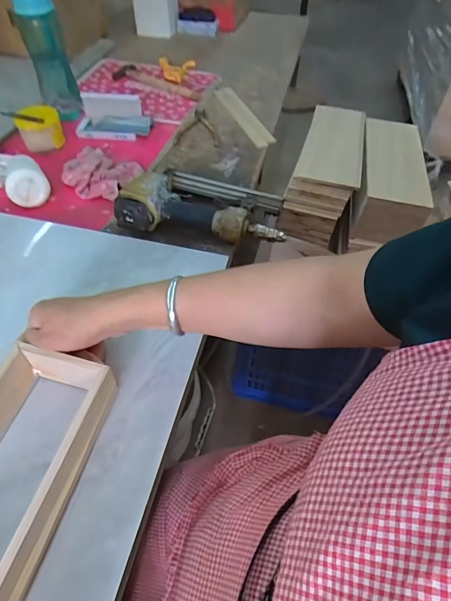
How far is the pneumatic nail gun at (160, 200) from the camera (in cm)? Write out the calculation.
Endpoints: (114, 214), (285, 235)
Actual size ≈ 27.6 cm
Size in pixels = √((285 − 114)² + (235 − 214)²) = 172 px
Focal length ≈ 390 px
Distance = focal length × actual size ÷ size in pixels = 390 × 27.6 ÷ 172 = 62.6 cm
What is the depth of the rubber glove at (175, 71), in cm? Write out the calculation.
Endpoints: (159, 64), (196, 64)
Actual size ≈ 9.7 cm
Size in pixels = 196 − 159 = 37 px
Distance = focal length × actual size ÷ size in pixels = 390 × 9.7 ÷ 37 = 102.2 cm
